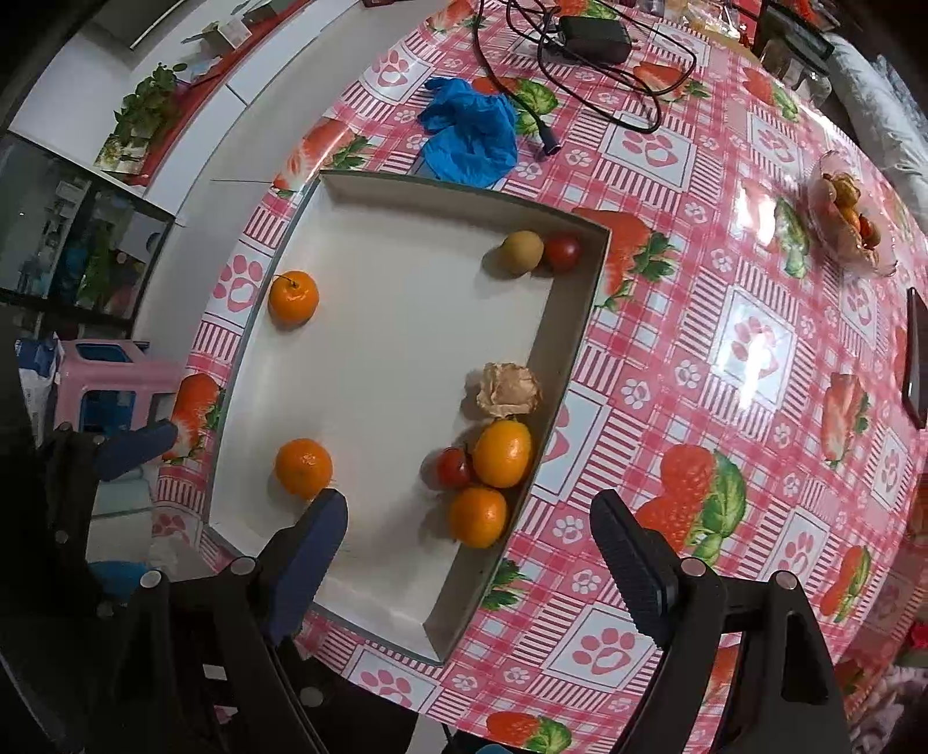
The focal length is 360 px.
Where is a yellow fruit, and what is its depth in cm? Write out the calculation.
Position in the image: (500, 456)
Opposite edges: (490, 485), (514, 420)
Apparent span = √((514 - 490)² + (485 - 420)²) = 69 px
Real span ≈ 3.7 cm
Depth = focal length × real span / apparent span = 360 × 3.7 / 69 = 19.3 cm
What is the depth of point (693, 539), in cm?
19.1
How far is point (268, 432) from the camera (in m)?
0.240
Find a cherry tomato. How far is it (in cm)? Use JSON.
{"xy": [562, 250], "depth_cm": 19.6}
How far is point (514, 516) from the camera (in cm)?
18.4
